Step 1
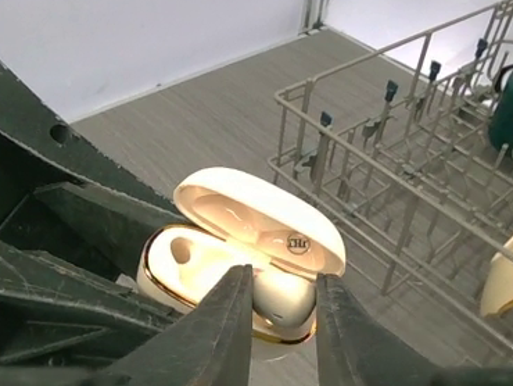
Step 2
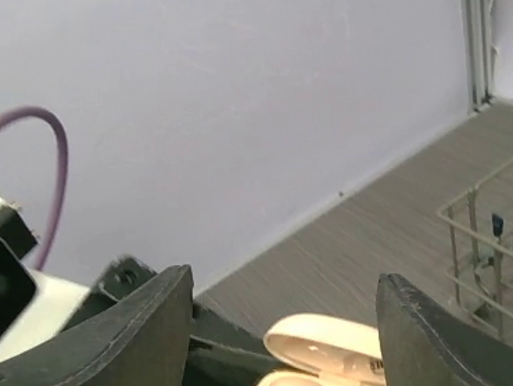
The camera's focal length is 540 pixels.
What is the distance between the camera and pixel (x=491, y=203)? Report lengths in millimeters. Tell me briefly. In camera coordinates, pixel (x=491, y=203) has a depth of 676 millimeters.
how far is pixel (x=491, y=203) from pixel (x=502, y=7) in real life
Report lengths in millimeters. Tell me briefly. From pixel (x=502, y=7) to pixel (x=491, y=203) it is 352 millimeters.
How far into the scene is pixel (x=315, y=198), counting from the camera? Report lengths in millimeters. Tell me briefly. The image puts pixel (x=315, y=198) at a depth of 846 millimeters.
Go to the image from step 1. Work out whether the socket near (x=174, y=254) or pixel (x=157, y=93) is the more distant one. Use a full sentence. Of the socket near (x=174, y=254) and pixel (x=157, y=93), the more remote from the camera is pixel (x=157, y=93).
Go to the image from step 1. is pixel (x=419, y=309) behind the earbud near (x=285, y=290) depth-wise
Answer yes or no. yes
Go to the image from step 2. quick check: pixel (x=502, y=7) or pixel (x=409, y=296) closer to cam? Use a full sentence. Of pixel (x=502, y=7) and pixel (x=409, y=296), the lower depth value goes to pixel (x=409, y=296).
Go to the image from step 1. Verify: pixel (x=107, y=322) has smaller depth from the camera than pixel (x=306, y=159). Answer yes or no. yes
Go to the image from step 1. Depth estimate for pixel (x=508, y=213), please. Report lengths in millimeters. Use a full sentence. From the look of it, pixel (x=508, y=213) is 584 millimeters from the camera.
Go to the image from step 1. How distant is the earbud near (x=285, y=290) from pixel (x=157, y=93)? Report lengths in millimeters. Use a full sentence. Taking depth into account, pixel (x=157, y=93) and the earbud near (x=285, y=290) are 622 millimeters apart.
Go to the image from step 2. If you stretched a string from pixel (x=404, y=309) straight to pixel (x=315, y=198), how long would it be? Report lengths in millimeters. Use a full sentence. Measured point to point, pixel (x=404, y=309) and pixel (x=315, y=198) are 736 millimeters apart.
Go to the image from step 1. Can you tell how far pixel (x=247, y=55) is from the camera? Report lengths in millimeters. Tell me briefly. Pixel (x=247, y=55) sits 821 millimeters from the camera.
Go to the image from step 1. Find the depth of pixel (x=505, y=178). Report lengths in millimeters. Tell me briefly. The depth of pixel (x=505, y=178) is 593 millimeters.
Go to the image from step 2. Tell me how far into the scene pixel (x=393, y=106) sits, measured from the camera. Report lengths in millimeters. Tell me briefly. Pixel (x=393, y=106) lies at roughly 853 millimeters from the camera.
